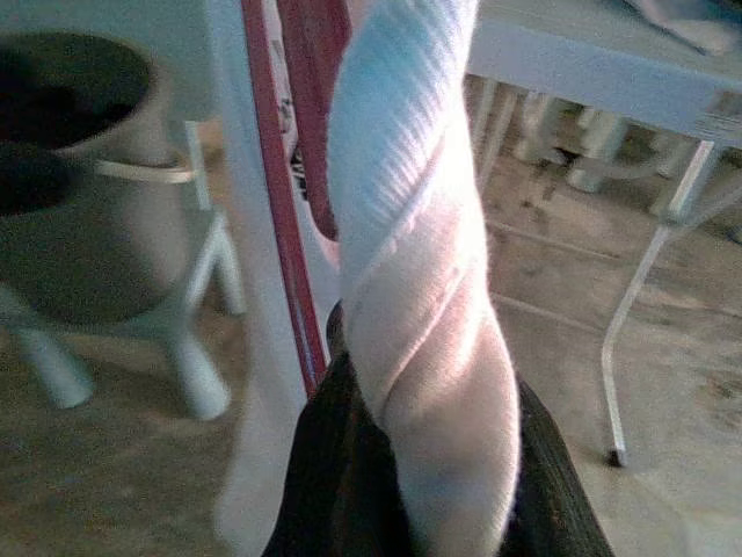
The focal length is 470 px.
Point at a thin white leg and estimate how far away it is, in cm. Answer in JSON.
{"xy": [65, 380], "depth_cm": 85.4}
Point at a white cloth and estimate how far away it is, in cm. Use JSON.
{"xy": [436, 380], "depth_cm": 5.7}
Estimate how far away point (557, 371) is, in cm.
100.2
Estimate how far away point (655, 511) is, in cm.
83.7
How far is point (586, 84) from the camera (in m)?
0.333
